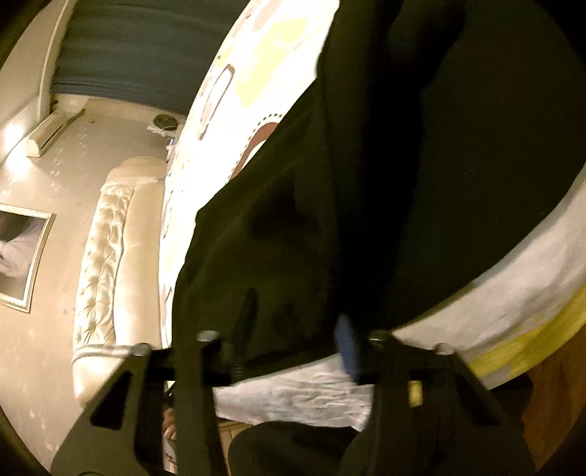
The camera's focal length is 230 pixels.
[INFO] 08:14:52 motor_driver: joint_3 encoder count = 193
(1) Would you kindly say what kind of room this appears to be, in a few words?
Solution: A bedroom
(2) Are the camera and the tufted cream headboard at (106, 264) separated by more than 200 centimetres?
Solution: no
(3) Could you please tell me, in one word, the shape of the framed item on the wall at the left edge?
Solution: Rectangular
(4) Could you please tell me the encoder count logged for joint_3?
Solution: The logged encoder count for joint_3 is 193.
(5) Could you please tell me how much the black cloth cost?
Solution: I can't tell what the black cloth cost from the photo.
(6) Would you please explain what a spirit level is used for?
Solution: A spirit level is used to check whether a surface is perfectly horizontal or vertical.
